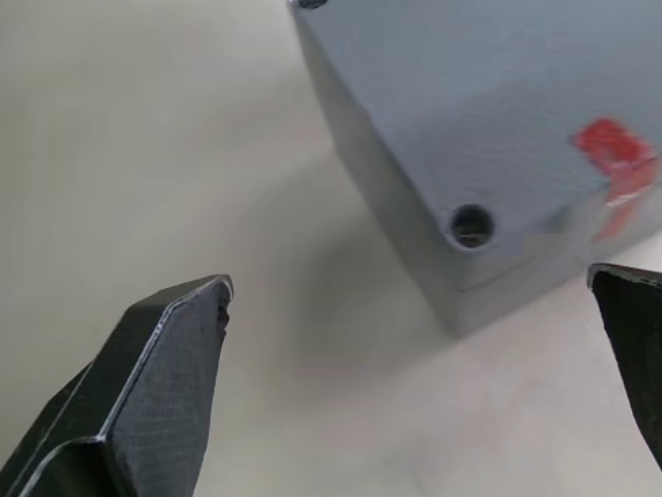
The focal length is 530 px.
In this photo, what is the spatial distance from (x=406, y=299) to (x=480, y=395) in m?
0.03

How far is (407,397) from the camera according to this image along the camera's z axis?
12.8 centimetres

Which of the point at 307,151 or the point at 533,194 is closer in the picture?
the point at 533,194

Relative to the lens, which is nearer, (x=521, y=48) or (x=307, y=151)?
(x=521, y=48)

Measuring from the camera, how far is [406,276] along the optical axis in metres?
0.14

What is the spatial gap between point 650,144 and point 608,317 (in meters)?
0.03

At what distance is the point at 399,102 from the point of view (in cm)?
9.6

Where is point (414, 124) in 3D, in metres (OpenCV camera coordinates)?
(0.015, -0.022, 0.094)

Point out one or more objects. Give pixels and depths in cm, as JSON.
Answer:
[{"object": "lid", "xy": [535, 80], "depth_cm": 9.3}]

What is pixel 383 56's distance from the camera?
0.331 ft

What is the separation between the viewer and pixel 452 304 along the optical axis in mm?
109

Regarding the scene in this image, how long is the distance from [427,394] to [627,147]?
0.07 meters

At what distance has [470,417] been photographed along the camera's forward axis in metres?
0.12

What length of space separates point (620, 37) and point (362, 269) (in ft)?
0.27

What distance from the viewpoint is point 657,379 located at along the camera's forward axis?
7.7 cm

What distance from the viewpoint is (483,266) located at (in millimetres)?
91

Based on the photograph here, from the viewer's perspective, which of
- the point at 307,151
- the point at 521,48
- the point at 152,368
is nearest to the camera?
the point at 152,368

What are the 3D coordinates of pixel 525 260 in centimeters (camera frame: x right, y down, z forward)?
(3.7, 0.2, 9.9)
